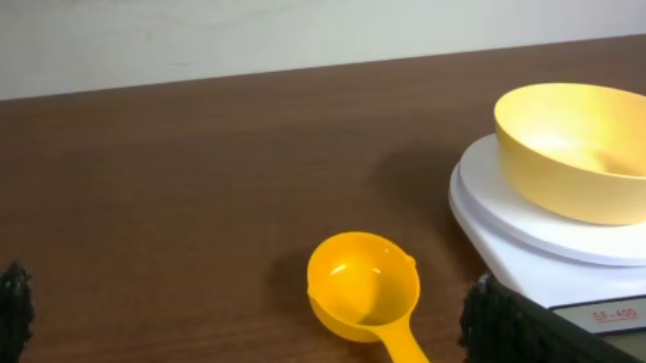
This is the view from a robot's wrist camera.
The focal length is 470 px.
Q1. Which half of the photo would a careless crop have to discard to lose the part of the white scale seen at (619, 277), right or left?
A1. right

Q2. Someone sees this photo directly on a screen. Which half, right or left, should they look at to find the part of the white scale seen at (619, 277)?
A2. right

